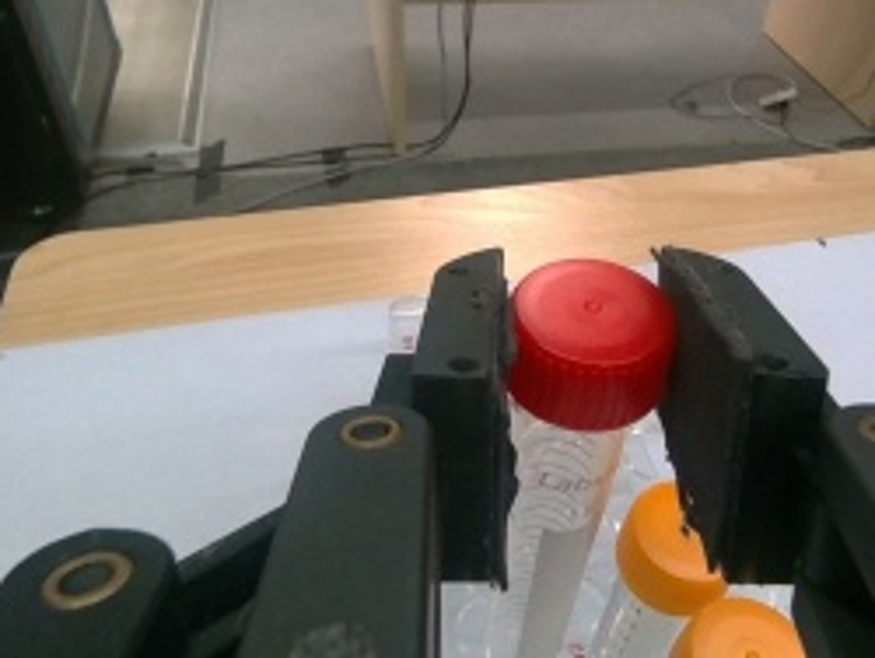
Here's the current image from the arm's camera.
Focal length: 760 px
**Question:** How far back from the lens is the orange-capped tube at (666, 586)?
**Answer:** 12.6 cm.

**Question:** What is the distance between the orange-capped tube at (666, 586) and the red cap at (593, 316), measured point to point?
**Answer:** Somewhere around 5.5 cm.

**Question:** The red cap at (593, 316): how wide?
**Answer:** Best guess: 1.9 cm.

